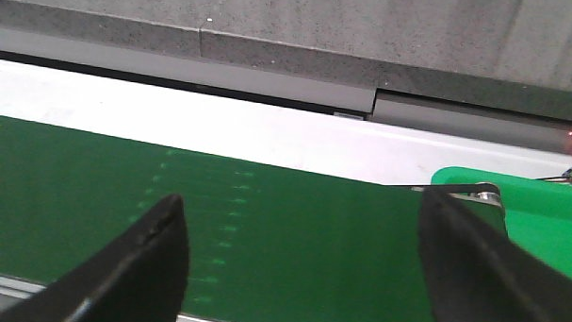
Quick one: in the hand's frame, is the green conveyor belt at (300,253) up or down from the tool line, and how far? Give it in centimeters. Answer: Go 15.6 centimeters down.
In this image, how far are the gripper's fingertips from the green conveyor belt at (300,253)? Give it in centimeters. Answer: Looks like 24.1 centimeters.
